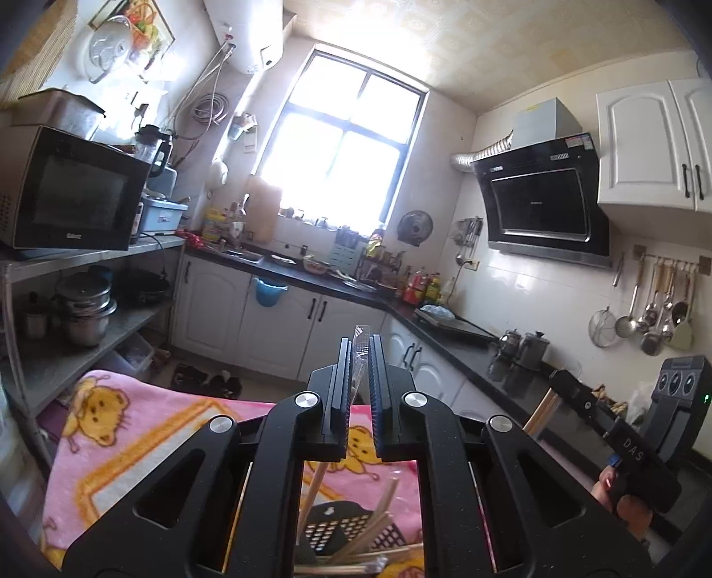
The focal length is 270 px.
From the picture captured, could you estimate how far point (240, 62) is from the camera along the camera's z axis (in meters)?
1.216

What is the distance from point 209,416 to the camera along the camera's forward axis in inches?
18.76

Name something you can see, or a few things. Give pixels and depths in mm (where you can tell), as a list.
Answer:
- pink cartoon blanket [133, 444]
- dark kitchen counter [445, 342]: 1122 mm

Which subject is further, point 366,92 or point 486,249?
point 366,92

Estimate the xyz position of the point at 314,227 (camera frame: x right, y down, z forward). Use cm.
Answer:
(-30.5, -42.4, 203.5)

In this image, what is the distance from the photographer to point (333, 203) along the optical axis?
6.936 ft

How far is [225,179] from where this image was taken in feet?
5.359

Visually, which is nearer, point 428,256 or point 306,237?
point 306,237

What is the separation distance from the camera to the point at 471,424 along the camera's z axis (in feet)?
0.224

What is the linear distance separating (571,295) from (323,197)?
72.00 inches

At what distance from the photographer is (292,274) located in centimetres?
156.4

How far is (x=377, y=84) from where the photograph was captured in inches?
80.54

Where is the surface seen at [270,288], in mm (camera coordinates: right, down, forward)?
(-433, 22, 1357)

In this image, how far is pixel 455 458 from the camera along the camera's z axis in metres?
0.053

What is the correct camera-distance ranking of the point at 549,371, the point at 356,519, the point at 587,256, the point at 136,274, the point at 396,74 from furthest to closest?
the point at 396,74, the point at 136,274, the point at 549,371, the point at 587,256, the point at 356,519

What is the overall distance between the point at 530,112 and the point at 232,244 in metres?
2.009

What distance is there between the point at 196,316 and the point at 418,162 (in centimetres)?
203.3

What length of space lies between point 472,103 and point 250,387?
2.965m
